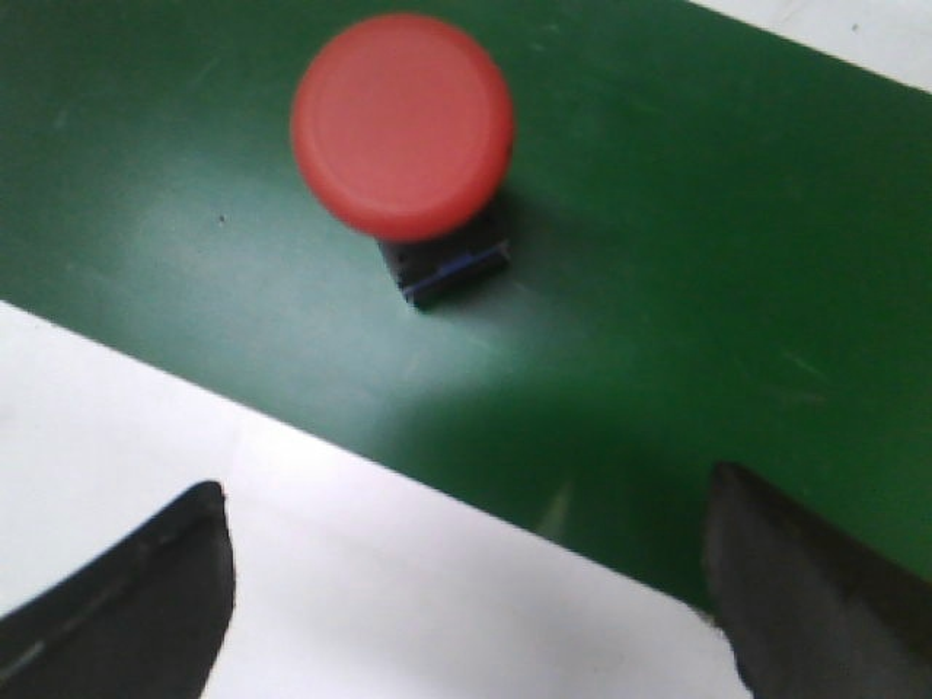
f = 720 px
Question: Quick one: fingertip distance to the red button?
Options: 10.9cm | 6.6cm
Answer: 6.6cm

